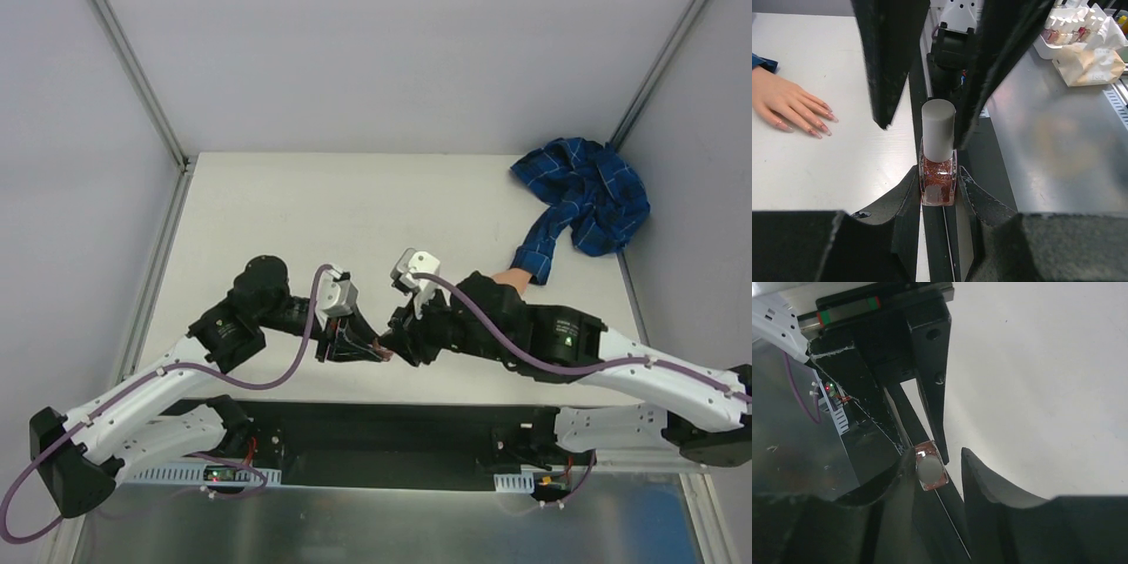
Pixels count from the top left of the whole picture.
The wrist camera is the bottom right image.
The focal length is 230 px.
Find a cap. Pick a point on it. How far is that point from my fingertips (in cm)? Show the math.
Where the fingertips would meet: at (938, 453), depth ≈ 14.9 cm
Cap: at (929, 469), depth ≈ 16.4 cm
Ahead = object depth - fingertip depth = 16.4 - 14.9 = 1.5 cm
Right of the fingertips ≈ -0.7 cm
Down from the fingertips ≈ 1.3 cm
Total distance = sqrt(ahead^2 + right^2 + down^2) = sqrt(1.5^2 + (-0.7)^2 + 1.3^2) = 2.1 cm
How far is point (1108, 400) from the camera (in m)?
0.427
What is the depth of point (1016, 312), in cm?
50.1
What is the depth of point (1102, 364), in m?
0.445
